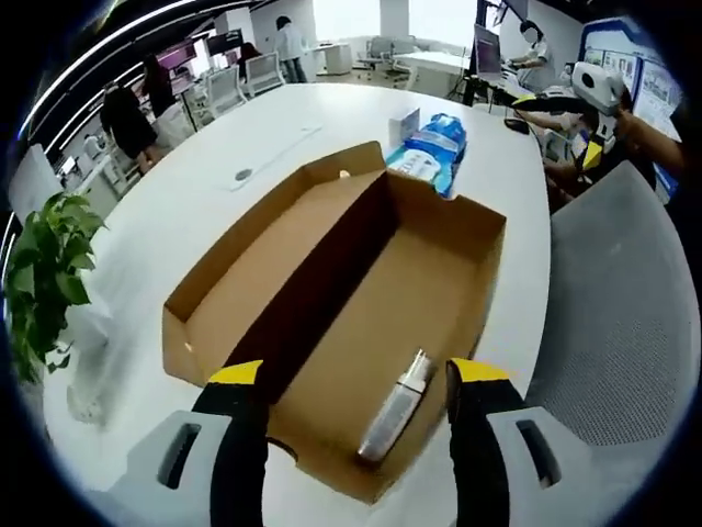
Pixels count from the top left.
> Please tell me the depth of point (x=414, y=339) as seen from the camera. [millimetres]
Approximately 238 millimetres.
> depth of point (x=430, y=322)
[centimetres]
Approximately 24.7 centimetres.
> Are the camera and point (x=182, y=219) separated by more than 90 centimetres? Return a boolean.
False
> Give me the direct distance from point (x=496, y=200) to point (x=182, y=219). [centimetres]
Approximately 61.5 centimetres.
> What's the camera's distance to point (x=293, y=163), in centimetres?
Approximately 43.6 centimetres.
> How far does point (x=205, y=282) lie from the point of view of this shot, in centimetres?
Approximately 25.8 centimetres.
